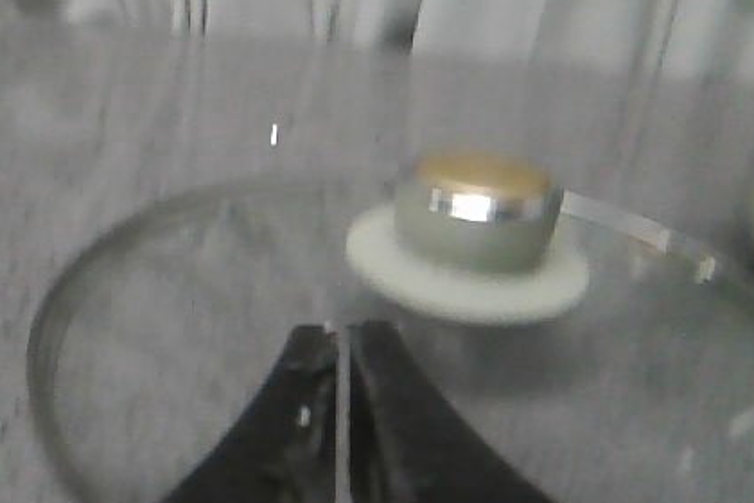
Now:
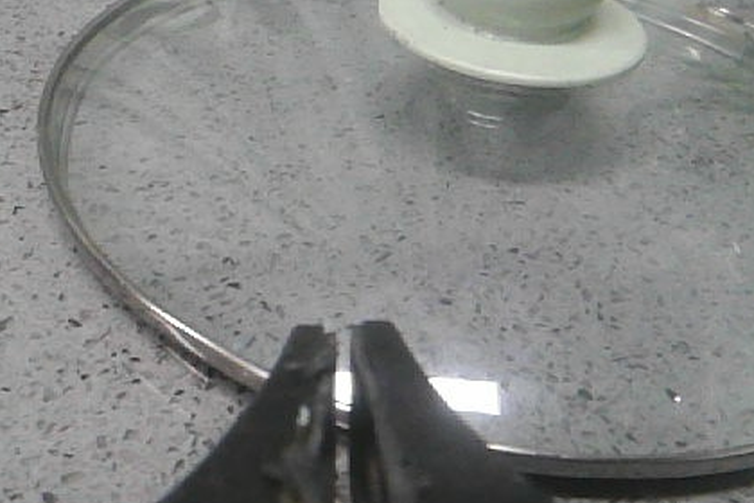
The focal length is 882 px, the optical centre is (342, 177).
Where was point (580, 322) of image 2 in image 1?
out of view
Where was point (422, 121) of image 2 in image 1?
hidden
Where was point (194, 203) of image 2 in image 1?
[174, 425]
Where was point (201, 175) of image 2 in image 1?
[182, 396]
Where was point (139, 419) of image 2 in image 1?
out of view
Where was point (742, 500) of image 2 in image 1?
out of view
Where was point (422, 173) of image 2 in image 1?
hidden
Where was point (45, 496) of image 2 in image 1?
out of view
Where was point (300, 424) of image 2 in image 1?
on the gripper
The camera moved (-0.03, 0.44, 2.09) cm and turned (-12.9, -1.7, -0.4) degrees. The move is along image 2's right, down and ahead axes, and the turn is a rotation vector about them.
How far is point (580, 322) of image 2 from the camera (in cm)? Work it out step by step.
Same point in image 1: out of view, so can't triangulate
Depth ≈ 19.4 cm
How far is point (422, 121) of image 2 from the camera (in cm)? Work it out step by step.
Same point in image 1: hidden, so can't triangulate
Depth ≈ 25.9 cm
